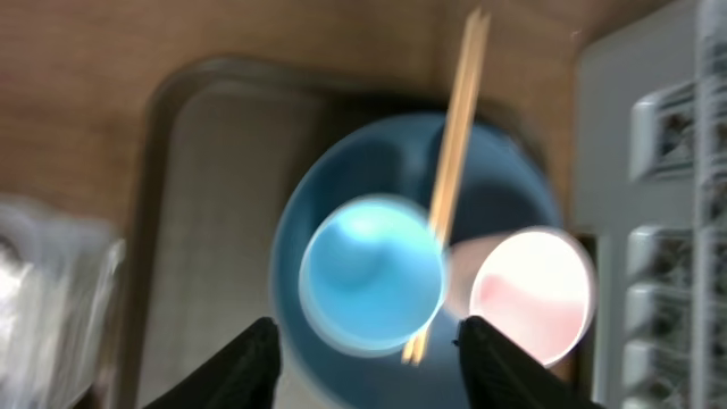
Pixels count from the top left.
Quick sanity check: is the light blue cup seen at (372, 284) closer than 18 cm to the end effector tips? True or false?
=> True
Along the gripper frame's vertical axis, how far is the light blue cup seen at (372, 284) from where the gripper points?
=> Down 7.2 cm
